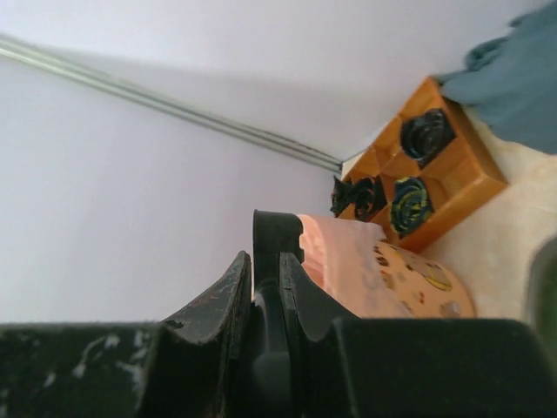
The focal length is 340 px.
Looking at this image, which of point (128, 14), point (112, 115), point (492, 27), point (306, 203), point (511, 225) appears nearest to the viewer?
point (511, 225)

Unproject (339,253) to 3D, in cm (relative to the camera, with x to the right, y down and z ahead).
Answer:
(6.8, 4.7, 37.9)

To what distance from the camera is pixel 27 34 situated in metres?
0.720

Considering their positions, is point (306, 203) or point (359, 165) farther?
point (306, 203)

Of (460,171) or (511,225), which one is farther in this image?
(460,171)

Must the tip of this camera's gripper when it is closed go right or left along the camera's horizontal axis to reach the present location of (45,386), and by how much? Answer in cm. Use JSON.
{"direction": "left", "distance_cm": 1.7}

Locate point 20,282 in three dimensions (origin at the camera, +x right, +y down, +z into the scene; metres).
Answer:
(-0.525, 0.144, 0.686)

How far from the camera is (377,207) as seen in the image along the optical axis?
2.082 ft

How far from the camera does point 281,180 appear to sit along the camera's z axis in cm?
94.4

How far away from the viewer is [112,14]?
0.622m

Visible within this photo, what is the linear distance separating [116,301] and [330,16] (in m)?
0.700

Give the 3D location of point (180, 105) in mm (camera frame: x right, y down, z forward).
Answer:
(-248, -269, 862)

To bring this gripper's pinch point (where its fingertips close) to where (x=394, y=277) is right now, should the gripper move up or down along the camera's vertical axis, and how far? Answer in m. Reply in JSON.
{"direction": "down", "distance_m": 0.058}

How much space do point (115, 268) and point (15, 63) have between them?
0.514 meters

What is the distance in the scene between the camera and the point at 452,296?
17.32 inches

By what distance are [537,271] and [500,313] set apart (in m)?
0.158

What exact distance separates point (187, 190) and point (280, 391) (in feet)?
2.656

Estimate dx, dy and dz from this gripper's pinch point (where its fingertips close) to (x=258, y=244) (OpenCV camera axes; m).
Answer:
(-0.006, -0.004, 0.022)

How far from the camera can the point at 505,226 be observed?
454 mm

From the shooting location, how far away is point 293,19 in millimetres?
553

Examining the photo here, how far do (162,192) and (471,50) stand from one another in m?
0.684

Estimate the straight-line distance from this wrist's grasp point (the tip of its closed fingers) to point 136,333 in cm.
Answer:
11.6

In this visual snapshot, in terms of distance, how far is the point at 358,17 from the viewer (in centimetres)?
52.4

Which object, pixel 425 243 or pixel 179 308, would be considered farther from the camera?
pixel 179 308

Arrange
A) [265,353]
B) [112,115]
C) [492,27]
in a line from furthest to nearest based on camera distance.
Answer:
[112,115], [492,27], [265,353]

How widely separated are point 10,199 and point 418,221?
80.0 centimetres

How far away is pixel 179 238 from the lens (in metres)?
0.817
